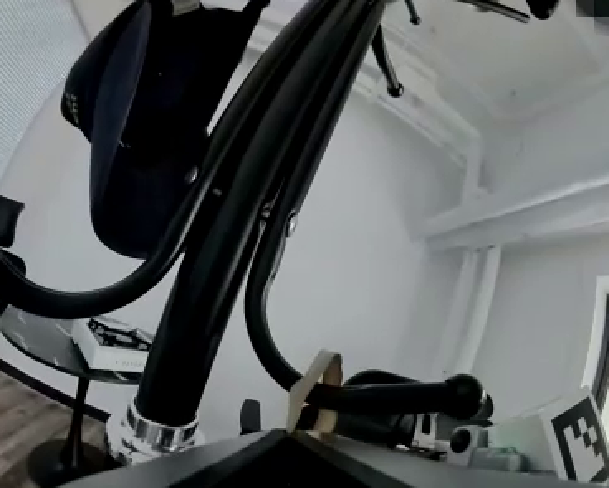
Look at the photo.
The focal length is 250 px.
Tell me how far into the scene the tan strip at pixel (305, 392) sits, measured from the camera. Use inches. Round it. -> 4 inches
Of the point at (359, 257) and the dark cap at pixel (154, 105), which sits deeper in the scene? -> the point at (359, 257)
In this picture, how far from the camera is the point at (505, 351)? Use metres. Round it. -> 1.16 metres
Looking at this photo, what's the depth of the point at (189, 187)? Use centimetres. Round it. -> 11 centimetres
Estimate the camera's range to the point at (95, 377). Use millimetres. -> 499 millimetres
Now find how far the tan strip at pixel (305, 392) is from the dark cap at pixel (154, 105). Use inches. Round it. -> 10 inches
